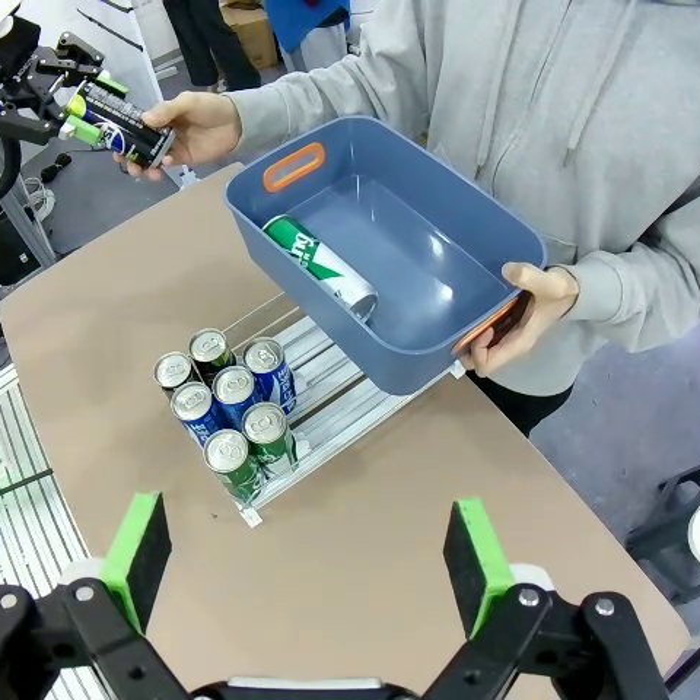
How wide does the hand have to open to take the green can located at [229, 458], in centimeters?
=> 4.5
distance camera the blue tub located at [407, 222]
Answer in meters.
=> 0.556
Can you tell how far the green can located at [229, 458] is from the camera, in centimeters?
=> 57.8
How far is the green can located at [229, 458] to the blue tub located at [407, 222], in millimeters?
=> 329
